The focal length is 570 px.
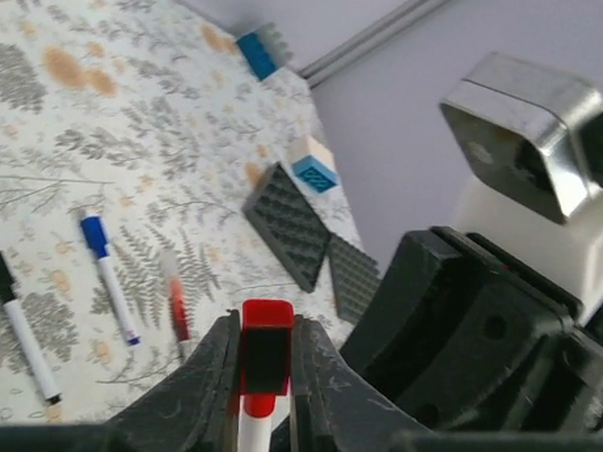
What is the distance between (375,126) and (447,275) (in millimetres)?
781

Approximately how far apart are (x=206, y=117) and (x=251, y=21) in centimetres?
25.4

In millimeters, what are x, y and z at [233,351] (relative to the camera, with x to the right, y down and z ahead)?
(-14, 25, 111)

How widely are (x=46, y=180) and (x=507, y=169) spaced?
358mm

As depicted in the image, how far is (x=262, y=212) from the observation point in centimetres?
65.1

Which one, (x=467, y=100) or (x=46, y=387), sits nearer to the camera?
(x=467, y=100)

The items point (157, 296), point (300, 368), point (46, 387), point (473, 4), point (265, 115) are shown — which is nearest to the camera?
point (300, 368)

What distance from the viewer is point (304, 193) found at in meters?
0.783

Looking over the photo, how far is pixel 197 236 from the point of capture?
1.791ft

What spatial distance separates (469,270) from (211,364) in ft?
0.357

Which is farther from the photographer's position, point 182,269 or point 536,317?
point 182,269

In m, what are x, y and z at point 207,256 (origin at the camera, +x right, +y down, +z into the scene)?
(-0.092, 0.030, 0.548)

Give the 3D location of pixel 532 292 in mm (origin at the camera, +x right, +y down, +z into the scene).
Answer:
(68, 20, 167)

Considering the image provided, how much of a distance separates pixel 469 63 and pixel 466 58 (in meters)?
0.011

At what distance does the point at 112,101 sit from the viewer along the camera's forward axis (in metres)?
0.526

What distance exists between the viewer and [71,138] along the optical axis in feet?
1.515

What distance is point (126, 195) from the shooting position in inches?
19.21

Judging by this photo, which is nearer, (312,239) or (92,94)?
(92,94)

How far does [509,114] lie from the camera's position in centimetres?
15.5

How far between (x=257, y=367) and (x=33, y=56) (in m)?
0.426

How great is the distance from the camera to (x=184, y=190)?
0.561 metres

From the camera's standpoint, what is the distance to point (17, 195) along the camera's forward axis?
394 millimetres

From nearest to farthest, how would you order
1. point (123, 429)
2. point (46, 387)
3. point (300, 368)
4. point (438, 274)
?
point (123, 429)
point (300, 368)
point (438, 274)
point (46, 387)
